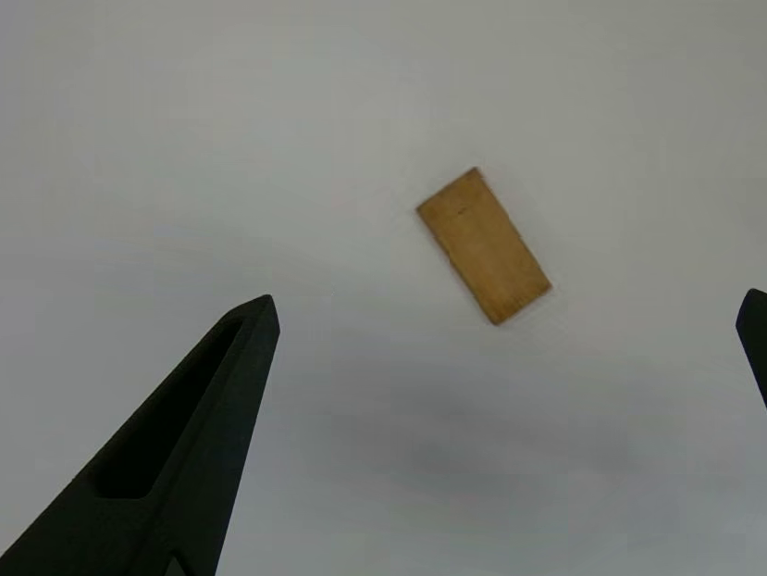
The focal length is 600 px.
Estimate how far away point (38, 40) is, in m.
0.26
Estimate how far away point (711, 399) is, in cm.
31.3
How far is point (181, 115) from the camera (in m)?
0.27
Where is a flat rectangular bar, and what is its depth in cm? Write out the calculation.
Location: (483, 244)
Edge pixels: (444, 186), (525, 306)
Apparent size = √((525 - 444)² + (306 - 186)²) = 145 px
True size ≈ 6.5 cm
Distance from the camera = focal length · true size / apparent size = 600 · 6.5 / 145 = 26.9 cm
